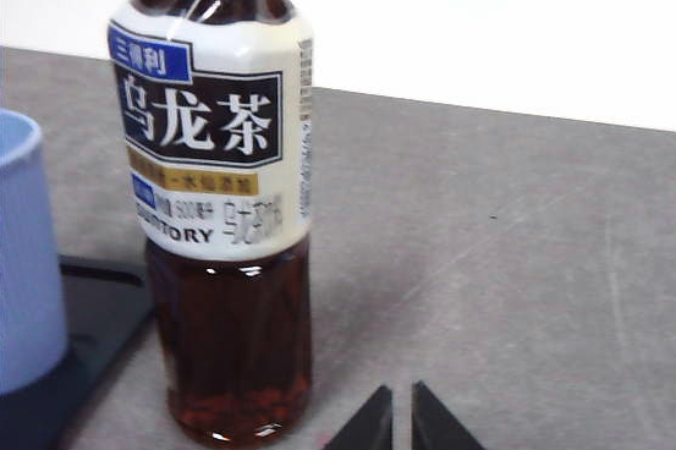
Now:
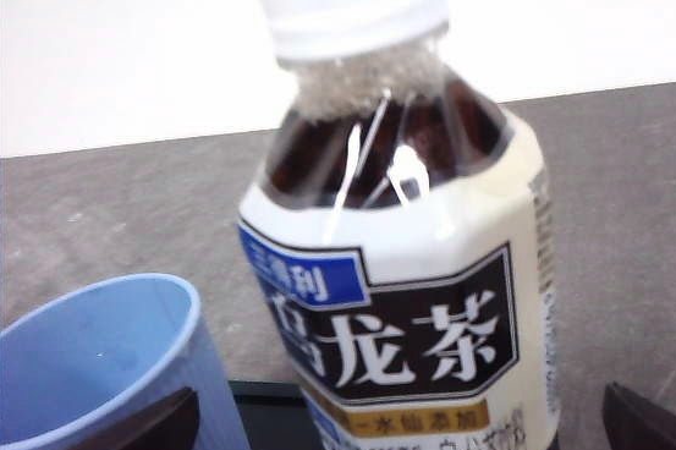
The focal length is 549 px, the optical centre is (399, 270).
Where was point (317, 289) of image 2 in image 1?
[159, 65]
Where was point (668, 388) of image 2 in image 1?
[411, 295]
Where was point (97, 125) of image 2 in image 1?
out of view
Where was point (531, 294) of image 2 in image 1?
[294, 117]
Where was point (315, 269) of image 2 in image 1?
[161, 51]
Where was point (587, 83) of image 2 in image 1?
[410, 91]
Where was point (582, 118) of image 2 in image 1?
[400, 116]
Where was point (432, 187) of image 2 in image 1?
[241, 20]
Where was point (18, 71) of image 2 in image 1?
out of view
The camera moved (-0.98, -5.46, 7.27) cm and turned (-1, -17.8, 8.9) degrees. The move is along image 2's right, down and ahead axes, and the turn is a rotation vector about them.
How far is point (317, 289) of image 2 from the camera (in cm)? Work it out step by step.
In image 1: (159, 65)
Lens distortion: small
Corrected for the turn = (159, 65) rotated by (1, 17.8, -8.9) degrees = (315, 96)
Disparity in y = 96 - 289 = -193 px
Pixels from centre = 96 - 270 = -174 px
Depth = (focal length * move down - pixels from centre * move ahead) / disparity = (549 * (-5.46) - (-174) * 7.27) / (-193) = (-2997.54 - (-1264.98)) / (-193) = -1732.56 / (-193) = 9.0 cm
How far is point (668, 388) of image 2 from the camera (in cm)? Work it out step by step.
In image 1: (411, 295)
Lens distortion: small
Corrected for the turn = (411, 295) rotated by (1, 17.8, -8.9) degrees = (591, 270)
Disparity in y = 270 - 388 = -118 px
Pixels from centre = 270 - 270 = 0 px
Depth = (focal length * move down - pixels from centre * move ahead) / disparity = (549 * (-5.46) - 0 * 7.27) / (-118) = (-2997.54 - 0) / (-118) = -2997.54 / (-118) = 25.4 cm
